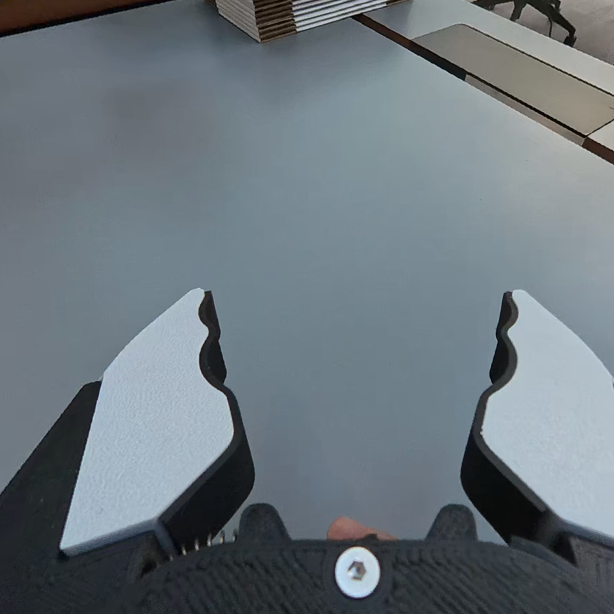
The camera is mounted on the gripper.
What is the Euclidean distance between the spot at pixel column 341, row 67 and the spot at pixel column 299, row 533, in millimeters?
Approximately 458 mm.
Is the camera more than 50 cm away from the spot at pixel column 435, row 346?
Nope.
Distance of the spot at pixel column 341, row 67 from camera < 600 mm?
Yep.
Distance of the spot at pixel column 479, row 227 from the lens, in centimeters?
Approximately 28.2 cm.
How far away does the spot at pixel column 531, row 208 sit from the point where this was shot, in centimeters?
Approximately 29.0 cm.
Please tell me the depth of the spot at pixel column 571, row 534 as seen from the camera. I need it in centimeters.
Approximately 5.3 cm.
